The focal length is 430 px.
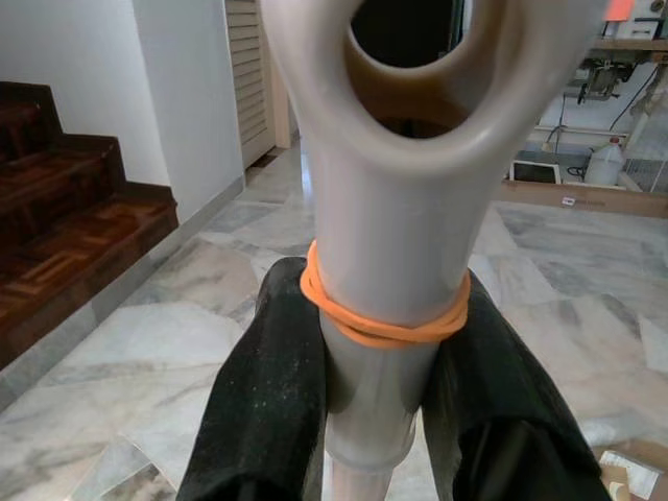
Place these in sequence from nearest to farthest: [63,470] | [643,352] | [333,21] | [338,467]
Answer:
1. [333,21]
2. [338,467]
3. [63,470]
4. [643,352]

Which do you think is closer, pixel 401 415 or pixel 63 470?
pixel 401 415

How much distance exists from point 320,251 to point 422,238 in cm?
1.5

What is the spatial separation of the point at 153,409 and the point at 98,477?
0.565 ft

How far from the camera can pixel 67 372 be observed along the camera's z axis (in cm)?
111.5

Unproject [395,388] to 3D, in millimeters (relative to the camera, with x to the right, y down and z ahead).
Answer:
(10, 24, 73)

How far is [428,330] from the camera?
62 mm

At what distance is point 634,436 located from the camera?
96.5 centimetres

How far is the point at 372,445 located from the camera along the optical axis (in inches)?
3.53

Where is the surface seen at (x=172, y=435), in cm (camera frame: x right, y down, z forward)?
(-37.2, 42.3, 96.3)

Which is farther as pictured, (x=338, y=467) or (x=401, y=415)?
(x=338, y=467)

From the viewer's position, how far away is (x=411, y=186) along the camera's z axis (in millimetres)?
60

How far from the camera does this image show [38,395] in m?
1.05

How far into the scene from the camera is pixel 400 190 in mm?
61

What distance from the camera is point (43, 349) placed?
43.21 inches

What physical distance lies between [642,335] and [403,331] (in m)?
1.53
